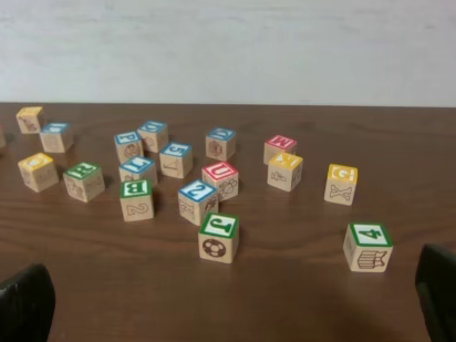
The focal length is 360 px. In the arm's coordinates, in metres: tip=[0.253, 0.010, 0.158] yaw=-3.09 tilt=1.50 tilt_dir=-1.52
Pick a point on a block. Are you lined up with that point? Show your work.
Block: pixel (368, 247)
Going straight down, the gripper lands: below the picture
Offset right in the picture ≈ 0.118 m
Offset up in the picture ≈ 0.157 m
Picture right, in the arm's axes = (cos(yaw), sin(yaw)) = (cos(-3.09), sin(-3.09)) = (-0.999, -0.052)
Picture up, in the arm's axes = (-sin(yaw), cos(yaw)) = (0.052, -0.999)
Move = offset right * picture right + offset up * picture up = 0.118 * (-0.999, -0.052) + 0.157 * (0.052, -0.999) = (-0.110, -0.163) m
Goal = tip + move = (0.253, 0.010) + (-0.110, -0.163) = (0.143, -0.153) m
Length of the move = sqrt((-0.110)^2 + (-0.163)^2) = 0.197 m
Lined up (within 0.02 m)? 0.197 >= 0.02, so no
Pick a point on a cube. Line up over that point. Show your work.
Cube: pixel (198, 203)
Going straight down, the gripper lands: below the picture
Offset right in the picture ≈ -0.025 m
Offset up in the picture ≈ 0.215 m
Picture right, in the arm's axes = (cos(yaw), sin(yaw)) = (cos(-3.09), sin(-3.09)) = (-0.999, -0.052)
Picture up, in the arm's axes = (-sin(yaw), cos(yaw)) = (0.052, -0.999)
Move = offset right * picture right + offset up * picture up = -0.025 * (-0.999, -0.052) + 0.215 * (0.052, -0.999) = (0.036, -0.213) m
Goal = tip + move = (0.253, 0.010) + (0.036, -0.213) = (0.289, -0.203) m
Length of the move = sqrt(0.036^2 + (-0.213)^2) = 0.216 m
Lined up before moving (within 0.02 m)? 0.216 >= 0.02, so no
